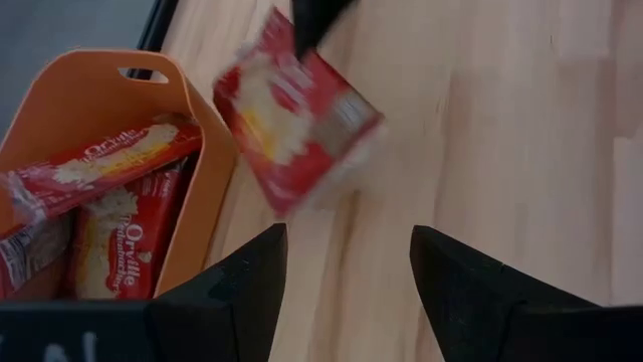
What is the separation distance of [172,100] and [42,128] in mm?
127

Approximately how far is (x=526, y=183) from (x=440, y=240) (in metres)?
0.25

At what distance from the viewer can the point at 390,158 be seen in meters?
0.33

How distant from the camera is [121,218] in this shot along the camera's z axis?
0.972ft

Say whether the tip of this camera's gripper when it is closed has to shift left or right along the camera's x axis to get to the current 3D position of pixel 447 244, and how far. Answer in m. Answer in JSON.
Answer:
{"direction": "right", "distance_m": 0.023}

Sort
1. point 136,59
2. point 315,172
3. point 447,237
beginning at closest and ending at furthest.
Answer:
1. point 447,237
2. point 315,172
3. point 136,59

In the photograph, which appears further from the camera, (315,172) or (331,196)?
(331,196)

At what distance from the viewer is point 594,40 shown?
1.010 feet

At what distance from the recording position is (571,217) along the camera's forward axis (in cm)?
27.5

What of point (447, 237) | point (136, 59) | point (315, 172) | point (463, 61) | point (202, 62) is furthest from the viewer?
point (202, 62)

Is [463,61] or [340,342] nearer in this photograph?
[340,342]

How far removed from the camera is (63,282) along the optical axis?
0.29 metres

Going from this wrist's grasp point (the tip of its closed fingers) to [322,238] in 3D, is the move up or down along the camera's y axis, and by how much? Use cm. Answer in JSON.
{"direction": "down", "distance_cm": 3.5}

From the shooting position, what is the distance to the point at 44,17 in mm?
1770

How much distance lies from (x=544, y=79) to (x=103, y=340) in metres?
0.38

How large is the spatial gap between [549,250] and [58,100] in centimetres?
48.6

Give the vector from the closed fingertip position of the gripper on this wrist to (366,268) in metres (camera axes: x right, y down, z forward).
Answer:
(0.030, 0.061, 0.196)

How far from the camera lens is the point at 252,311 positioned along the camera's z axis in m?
0.07

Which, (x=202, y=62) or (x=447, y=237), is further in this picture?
(x=202, y=62)

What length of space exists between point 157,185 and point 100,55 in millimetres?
133

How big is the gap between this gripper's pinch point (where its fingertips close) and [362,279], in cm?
20.8

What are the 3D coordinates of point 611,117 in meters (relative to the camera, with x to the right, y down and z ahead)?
(0.257, -0.059, 0.287)

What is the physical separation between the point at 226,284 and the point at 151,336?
0.03 meters

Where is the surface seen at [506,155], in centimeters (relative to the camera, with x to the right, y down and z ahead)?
(17.0, -2.6, 30.1)

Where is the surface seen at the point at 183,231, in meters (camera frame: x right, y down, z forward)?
(-0.128, 0.044, 0.295)

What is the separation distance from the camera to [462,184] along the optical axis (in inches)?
11.96

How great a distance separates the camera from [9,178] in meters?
0.29
